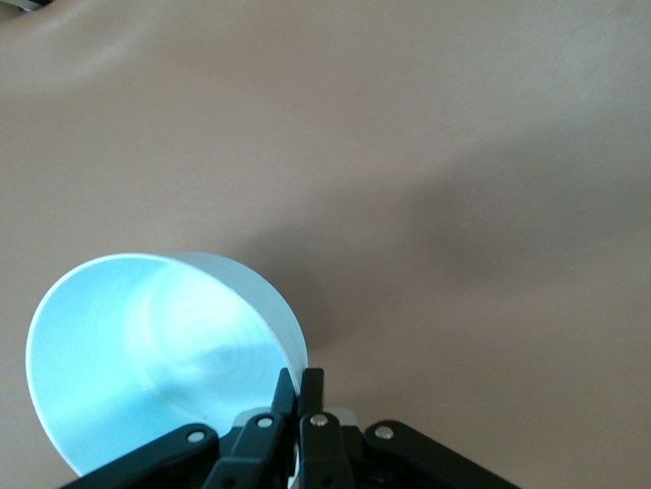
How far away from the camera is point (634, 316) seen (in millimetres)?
276

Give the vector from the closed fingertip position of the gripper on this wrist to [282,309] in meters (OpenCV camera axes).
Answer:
(-0.009, -0.032, 0.010)

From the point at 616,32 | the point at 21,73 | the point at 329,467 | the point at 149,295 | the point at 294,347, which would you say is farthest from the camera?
the point at 21,73

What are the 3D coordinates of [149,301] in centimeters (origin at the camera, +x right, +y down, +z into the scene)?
(-9.1, 2.8, 19.8)

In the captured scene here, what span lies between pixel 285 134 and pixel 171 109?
0.096m

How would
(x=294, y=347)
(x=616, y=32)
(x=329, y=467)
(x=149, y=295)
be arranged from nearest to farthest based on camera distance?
(x=329, y=467) → (x=294, y=347) → (x=149, y=295) → (x=616, y=32)

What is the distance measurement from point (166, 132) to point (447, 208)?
0.750ft

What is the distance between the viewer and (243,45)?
11.70 inches

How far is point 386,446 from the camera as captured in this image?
0.103 m

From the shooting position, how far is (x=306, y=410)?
125 mm

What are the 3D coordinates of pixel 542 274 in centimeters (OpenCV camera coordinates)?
(15.6, 2.1, 28.5)

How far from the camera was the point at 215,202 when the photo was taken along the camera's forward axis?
1.044 feet

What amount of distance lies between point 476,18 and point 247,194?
0.686 feet

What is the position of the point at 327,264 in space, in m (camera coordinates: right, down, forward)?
(-0.001, 0.014, 0.311)

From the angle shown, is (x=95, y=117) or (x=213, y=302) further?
(x=95, y=117)

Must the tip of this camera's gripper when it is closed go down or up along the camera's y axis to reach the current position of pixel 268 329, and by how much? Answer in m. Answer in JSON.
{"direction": "up", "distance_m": 0.029}

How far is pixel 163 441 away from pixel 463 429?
0.273 m

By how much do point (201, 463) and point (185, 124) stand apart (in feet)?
0.889

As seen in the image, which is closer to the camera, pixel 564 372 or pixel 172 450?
pixel 172 450

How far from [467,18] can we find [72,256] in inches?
14.76

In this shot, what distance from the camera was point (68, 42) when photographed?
0.311 metres

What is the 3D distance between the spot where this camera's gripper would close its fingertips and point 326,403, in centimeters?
18.3

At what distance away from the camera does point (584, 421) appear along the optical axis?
0.962 ft

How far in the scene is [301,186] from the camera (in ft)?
1.002

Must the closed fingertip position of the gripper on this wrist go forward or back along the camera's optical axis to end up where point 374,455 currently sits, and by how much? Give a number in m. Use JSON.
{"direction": "back", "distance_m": 0.059}

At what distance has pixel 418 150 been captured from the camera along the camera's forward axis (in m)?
0.289

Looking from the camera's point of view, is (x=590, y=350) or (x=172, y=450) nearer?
(x=172, y=450)
